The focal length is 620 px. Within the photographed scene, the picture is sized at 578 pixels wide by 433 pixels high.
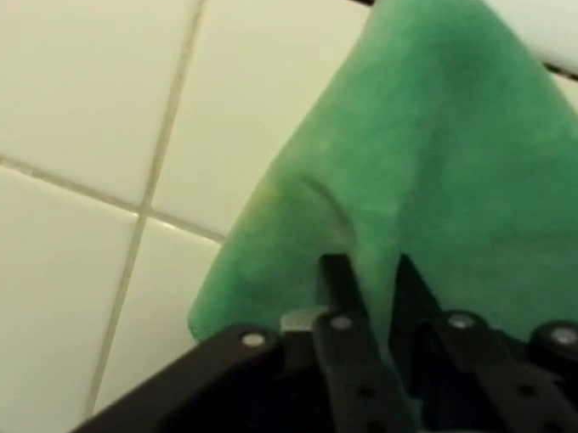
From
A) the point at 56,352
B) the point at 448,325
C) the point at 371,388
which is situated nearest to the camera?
the point at 371,388

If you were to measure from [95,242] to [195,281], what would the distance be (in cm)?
3.6

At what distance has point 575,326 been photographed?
0.412 ft

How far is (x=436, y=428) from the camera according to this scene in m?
0.125

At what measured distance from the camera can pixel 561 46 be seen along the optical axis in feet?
0.569

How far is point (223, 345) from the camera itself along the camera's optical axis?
0.117 meters

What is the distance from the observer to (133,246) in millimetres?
205

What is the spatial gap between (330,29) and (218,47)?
0.032 m

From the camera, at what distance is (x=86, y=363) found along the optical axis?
22.3 centimetres

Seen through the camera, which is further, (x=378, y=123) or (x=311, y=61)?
(x=311, y=61)

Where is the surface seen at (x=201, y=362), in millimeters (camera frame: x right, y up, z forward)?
(-16, -27, 112)

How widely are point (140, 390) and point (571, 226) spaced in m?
0.123

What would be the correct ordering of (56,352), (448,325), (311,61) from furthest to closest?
(56,352), (311,61), (448,325)

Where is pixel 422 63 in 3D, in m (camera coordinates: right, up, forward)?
(0.033, 0.038, 0.155)

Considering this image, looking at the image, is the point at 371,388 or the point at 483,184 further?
the point at 483,184

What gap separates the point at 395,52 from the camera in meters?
0.154

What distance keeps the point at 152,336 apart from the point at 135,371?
0.66 inches

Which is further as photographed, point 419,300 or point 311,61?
point 311,61

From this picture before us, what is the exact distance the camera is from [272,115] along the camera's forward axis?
186mm

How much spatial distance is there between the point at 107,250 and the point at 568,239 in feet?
0.460

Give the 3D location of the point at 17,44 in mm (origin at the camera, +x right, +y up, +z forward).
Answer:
(-83, 53, 187)

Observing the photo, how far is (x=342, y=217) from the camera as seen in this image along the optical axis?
6.39 inches

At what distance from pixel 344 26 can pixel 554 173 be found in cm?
6.8
